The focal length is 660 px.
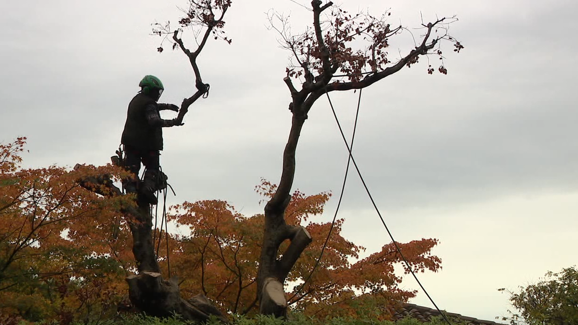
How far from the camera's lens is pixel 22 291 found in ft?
42.0

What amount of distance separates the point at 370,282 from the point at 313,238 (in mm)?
1675

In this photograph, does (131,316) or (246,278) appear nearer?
(131,316)

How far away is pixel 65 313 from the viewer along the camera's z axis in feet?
36.6

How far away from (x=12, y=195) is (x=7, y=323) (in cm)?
222

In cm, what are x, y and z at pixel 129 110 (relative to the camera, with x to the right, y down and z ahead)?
(-307, -99, 1265)

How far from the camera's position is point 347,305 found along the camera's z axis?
14.2 meters

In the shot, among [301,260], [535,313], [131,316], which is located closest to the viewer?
[131,316]

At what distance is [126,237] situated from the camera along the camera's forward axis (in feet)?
49.7

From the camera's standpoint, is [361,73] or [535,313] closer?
[361,73]

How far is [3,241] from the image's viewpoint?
1186 centimetres

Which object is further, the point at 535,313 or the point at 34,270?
the point at 535,313

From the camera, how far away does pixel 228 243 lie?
14.5m

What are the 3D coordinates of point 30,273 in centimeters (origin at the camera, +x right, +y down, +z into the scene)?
(-467, 201, 1189)

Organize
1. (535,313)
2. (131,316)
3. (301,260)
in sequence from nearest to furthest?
(131,316), (301,260), (535,313)

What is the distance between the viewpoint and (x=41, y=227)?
11.8 meters

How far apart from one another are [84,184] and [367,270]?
6.59 m

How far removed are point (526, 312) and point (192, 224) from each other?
41.1 feet

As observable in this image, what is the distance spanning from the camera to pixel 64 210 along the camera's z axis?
11.7 m

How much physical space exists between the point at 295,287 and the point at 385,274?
6.97 feet

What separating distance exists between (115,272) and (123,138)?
252 centimetres

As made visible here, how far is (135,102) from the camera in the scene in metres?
12.5

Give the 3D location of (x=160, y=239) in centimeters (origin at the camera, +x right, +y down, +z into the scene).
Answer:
(-253, 152, 1289)
